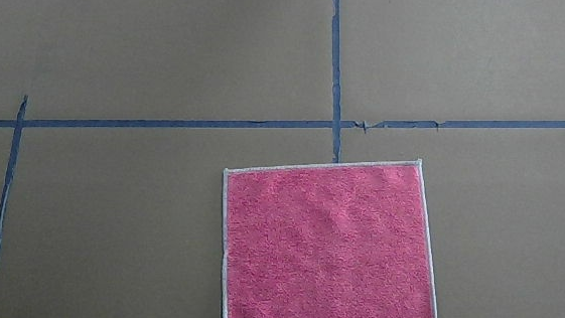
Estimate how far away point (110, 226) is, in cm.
85.1
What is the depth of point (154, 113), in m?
0.898
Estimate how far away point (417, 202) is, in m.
0.856
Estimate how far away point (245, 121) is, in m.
0.898
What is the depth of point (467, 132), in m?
0.893
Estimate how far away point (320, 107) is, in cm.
90.2
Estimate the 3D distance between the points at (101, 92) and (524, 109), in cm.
54.5
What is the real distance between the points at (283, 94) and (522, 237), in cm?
35.3
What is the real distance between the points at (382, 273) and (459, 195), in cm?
13.8
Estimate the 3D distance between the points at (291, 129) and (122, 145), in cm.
21.4
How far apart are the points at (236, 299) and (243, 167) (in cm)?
16.9
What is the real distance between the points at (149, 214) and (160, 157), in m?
0.077
